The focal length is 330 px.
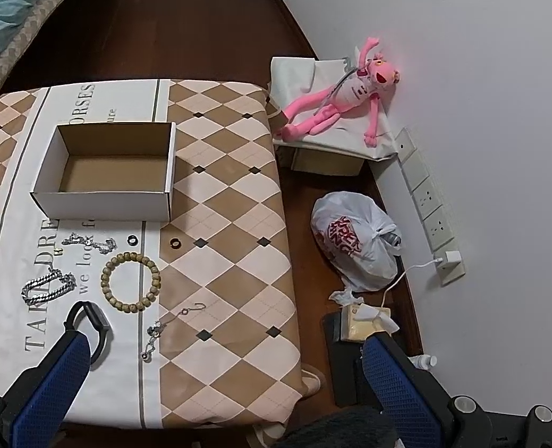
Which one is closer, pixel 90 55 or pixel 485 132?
pixel 485 132

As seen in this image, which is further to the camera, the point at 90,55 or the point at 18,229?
the point at 90,55

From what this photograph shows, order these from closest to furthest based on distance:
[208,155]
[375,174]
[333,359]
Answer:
1. [208,155]
2. [333,359]
3. [375,174]

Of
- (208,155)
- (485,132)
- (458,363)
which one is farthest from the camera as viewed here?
(458,363)

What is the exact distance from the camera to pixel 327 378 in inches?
31.46

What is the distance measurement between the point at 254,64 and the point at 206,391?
4.551 ft

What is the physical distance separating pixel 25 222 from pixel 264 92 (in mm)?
485

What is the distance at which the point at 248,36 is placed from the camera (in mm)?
1493

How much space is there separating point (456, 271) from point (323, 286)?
1.224 ft

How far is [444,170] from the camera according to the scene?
73.8 centimetres

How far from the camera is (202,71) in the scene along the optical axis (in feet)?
4.174

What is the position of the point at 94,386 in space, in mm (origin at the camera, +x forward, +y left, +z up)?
(295, 200, -185)

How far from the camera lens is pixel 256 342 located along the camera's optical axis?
14.61 inches

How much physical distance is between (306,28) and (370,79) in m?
0.798

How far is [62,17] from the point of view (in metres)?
1.346

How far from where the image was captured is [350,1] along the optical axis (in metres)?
1.003

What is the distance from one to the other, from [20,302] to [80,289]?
0.088m

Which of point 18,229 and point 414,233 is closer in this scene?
point 18,229

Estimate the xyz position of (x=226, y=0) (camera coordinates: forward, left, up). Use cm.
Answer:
(170.0, 25.4, 141.6)

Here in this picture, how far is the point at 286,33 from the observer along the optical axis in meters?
1.599

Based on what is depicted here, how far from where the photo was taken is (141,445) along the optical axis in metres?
0.590

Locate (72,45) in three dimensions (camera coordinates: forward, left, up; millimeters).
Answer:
(1218, 962, 915)

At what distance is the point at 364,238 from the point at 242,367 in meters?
0.532
